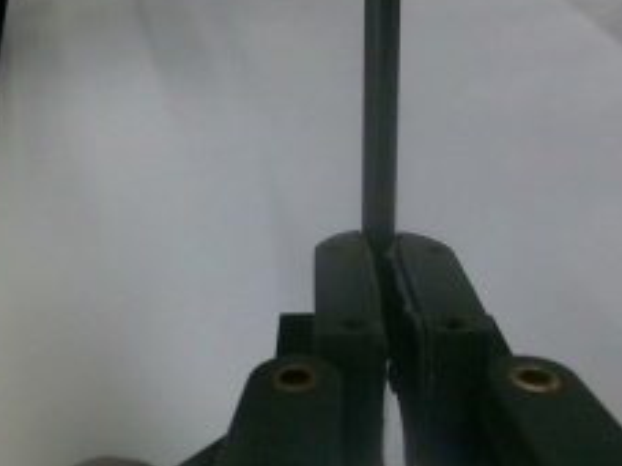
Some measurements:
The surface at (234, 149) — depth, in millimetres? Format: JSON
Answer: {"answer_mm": 263}
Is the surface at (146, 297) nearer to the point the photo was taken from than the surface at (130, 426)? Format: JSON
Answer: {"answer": false}
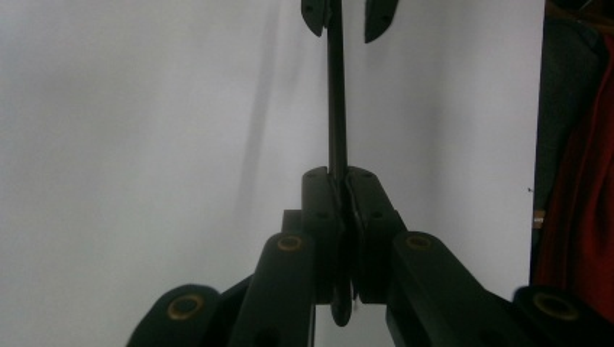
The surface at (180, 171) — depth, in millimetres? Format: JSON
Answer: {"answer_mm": 143}
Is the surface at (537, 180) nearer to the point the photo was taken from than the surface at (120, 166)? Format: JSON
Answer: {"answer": false}
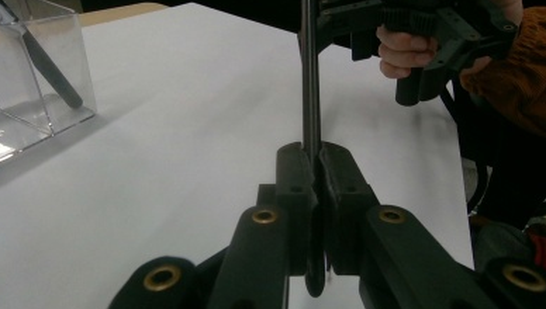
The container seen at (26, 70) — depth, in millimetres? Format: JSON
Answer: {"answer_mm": 199}
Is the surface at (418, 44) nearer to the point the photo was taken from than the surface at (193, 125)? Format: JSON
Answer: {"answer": true}
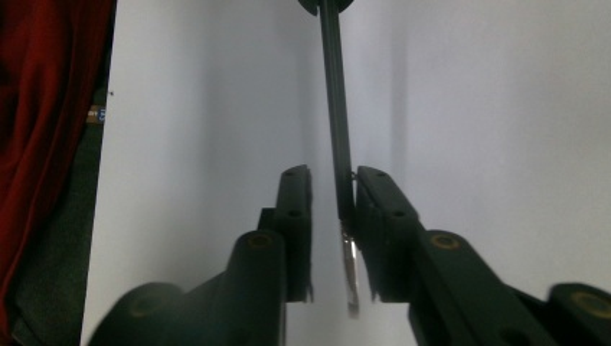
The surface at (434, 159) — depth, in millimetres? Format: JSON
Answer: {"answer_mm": 143}
